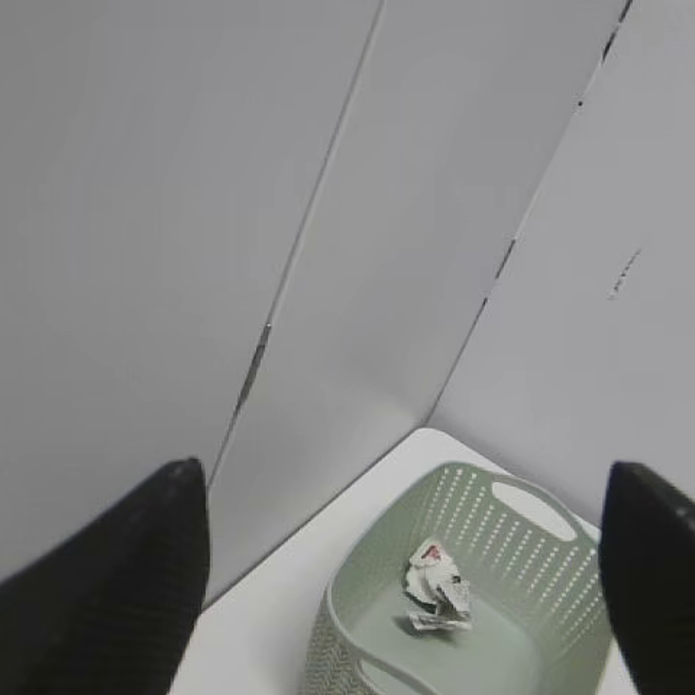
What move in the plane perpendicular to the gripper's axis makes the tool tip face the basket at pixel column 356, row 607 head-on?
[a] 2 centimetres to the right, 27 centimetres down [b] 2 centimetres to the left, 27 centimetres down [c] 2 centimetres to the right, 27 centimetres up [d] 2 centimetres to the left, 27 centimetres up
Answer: b
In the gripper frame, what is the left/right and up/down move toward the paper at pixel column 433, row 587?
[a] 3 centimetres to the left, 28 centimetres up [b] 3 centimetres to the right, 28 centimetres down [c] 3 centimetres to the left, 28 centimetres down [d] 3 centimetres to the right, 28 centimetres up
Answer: b
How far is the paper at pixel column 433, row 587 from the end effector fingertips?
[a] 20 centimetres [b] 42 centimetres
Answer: b
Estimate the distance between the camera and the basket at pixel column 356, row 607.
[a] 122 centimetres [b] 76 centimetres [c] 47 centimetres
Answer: c
